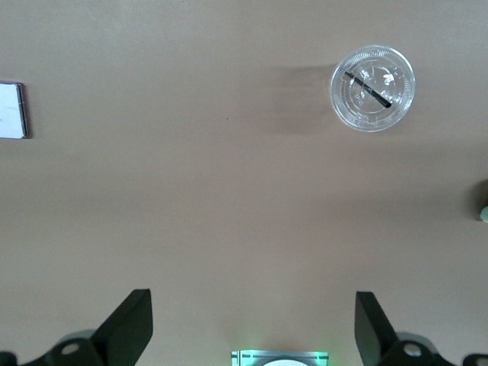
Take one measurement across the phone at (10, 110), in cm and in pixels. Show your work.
Physical span: about 8.6 cm
Edges: (10, 82), (10, 138)
Span in pixels = 138 - 82 = 56 px
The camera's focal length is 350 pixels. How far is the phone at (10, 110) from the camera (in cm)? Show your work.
Distance = focal length * physical span / span in pixels = 350 * 8.6 / 56 = 53.8 cm
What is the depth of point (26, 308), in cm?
65.9
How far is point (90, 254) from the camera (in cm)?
62.4
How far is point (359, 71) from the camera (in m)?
0.395
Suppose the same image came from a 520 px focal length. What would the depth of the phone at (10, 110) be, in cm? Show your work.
Distance = focal length * physical span / span in pixels = 520 * 8.6 / 56 = 79.9 cm
